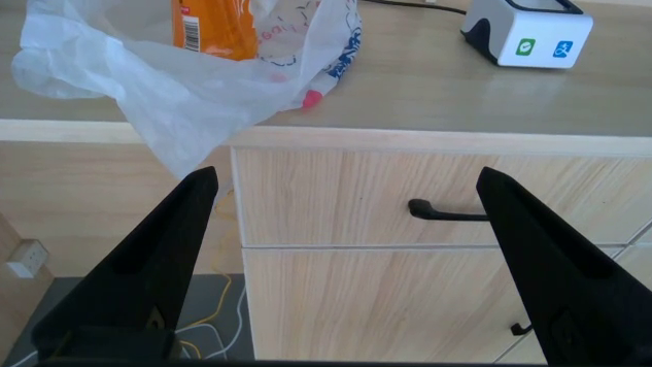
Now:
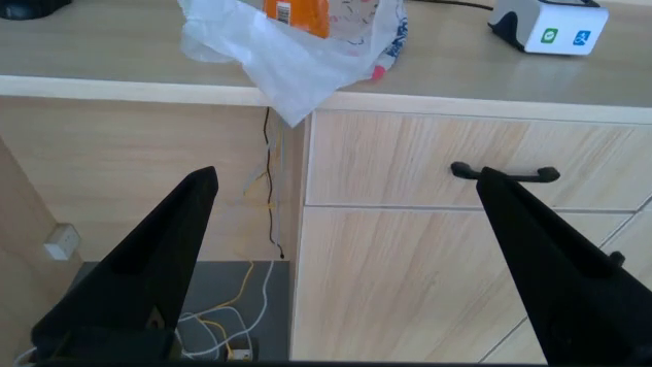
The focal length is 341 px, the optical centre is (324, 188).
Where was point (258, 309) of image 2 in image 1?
[233, 329]
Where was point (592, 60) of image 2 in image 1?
[578, 74]
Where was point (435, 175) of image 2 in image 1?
[390, 214]
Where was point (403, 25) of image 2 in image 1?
[355, 36]
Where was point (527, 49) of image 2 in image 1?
[501, 63]
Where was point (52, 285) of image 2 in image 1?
[16, 304]
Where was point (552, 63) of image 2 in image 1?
[530, 78]
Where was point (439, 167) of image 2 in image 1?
[394, 205]
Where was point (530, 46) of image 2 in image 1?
[504, 59]
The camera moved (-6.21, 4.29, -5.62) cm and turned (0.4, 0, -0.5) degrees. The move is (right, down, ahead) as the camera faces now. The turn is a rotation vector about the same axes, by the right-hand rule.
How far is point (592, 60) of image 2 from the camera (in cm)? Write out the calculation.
Same point in image 1: (578, 74)
Lens distortion: small
Corrected for the turn = (578, 74) rotated by (-0.4, 0, 0.5) degrees = (578, 79)
Parallax in y = 79 − 60 = 19 px
Pixels from centre = 79 − 188 = -109 px
Depth = (focal length × move down − pixels from centre × move ahead) / parallax = (341 × 4.29 − (-109) × (-5.62)) / 19 = (1462.89 − 612.58) / 19 = 850.31 / 19 = 44.8 cm
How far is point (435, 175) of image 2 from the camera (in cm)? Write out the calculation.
Same point in image 1: (390, 214)
Lens distortion: small
Corrected for the turn = (390, 214) rotated by (-0.4, 0, 0.5) degrees = (390, 217)
Parallax in x = 390 − 435 = -45 px
Pixels from centre = 390 − 324 = 66 px
Depth = (focal length × move right − pixels from centre × move ahead) / parallax = (341 × (-6.21) − 66 × (-5.62)) / (-45) = (-2117.61 − (-370.92)) / (-45) = -1746.69 / (-45) = 38.8 cm
